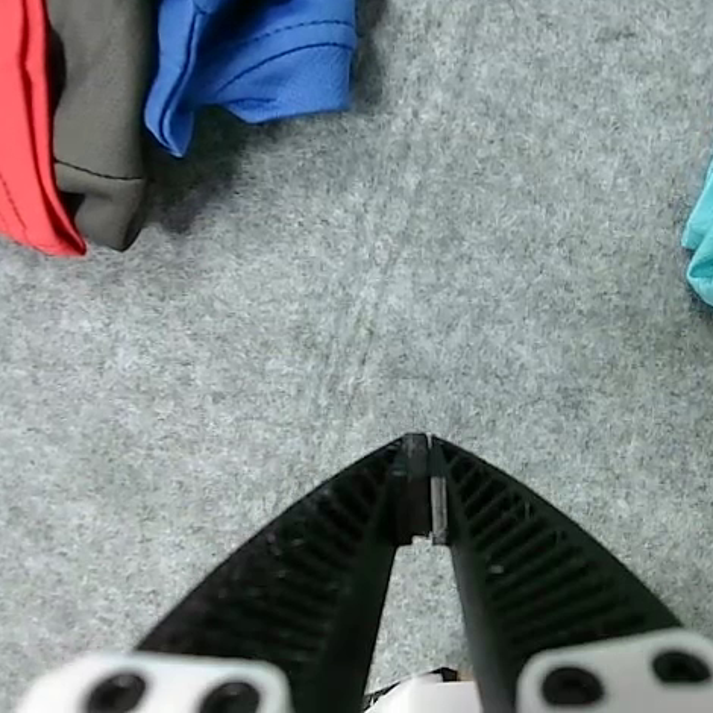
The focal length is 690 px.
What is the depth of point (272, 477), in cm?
23.1
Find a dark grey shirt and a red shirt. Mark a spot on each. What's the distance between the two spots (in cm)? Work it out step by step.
Dark grey shirt: at (102, 106), depth ≈ 17.7 cm
Red shirt: at (18, 122), depth ≈ 17.9 cm
Offset in the image plane ≈ 2.3 cm
Depth offset = 17.9 − 17.7 = 0.2 cm
Total distance = √(offset in the image plane² + depth offset²) = √(2.3² + 0.2²) = 2.3 cm
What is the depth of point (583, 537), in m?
0.101
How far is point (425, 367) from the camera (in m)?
0.224
